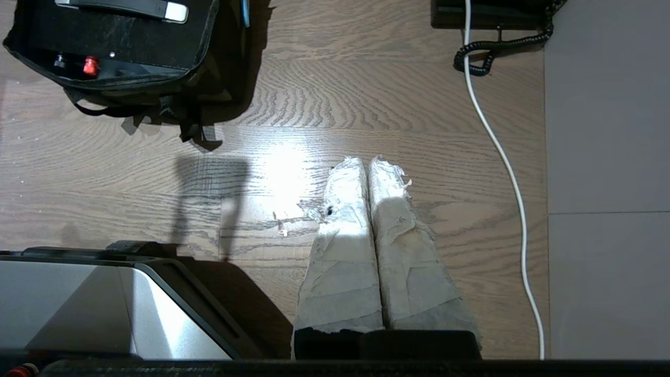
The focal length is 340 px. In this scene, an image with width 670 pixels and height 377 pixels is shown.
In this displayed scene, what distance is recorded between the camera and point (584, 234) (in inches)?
20.50

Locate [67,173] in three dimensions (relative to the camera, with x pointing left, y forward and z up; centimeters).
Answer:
(51.6, 64.0, 3.4)

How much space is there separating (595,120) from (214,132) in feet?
2.098

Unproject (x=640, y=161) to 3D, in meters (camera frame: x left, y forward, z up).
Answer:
(-0.386, 0.423, 0.038)

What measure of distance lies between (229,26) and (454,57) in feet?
1.361

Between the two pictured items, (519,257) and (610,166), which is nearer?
(610,166)

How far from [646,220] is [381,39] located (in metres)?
0.508

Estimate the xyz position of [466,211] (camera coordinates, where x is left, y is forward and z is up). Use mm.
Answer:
(-240, 622, -38)

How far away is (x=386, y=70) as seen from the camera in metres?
0.651

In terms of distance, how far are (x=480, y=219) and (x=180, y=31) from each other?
0.590 m

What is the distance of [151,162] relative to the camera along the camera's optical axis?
0.640 m

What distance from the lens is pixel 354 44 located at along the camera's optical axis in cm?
65.7

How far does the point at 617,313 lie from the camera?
0.457m

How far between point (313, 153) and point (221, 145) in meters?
0.177

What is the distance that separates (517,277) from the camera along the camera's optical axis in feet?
2.010

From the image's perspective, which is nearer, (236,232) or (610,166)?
(610,166)

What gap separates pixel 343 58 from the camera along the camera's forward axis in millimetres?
655

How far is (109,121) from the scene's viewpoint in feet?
2.121

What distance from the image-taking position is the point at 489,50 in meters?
0.625

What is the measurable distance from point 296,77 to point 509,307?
586 mm
